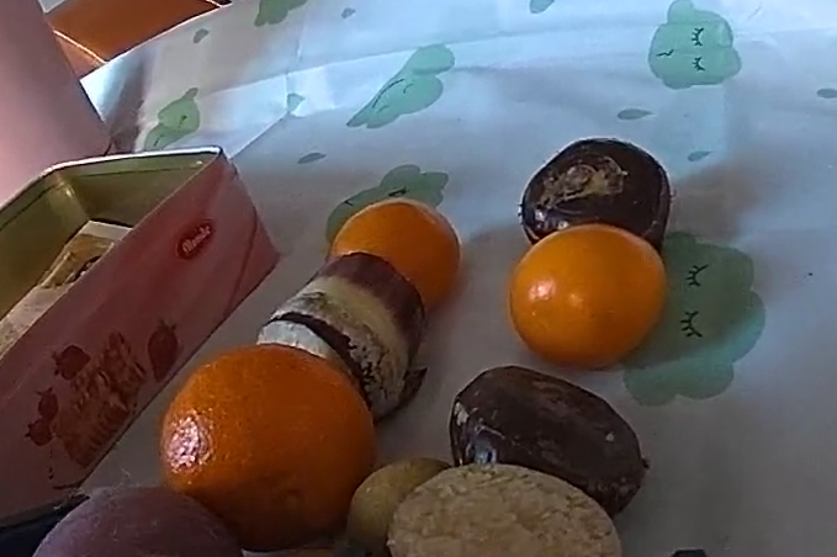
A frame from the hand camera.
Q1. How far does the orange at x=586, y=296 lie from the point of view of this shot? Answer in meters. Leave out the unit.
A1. 0.178

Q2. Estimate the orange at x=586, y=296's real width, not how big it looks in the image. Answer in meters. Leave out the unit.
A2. 0.038

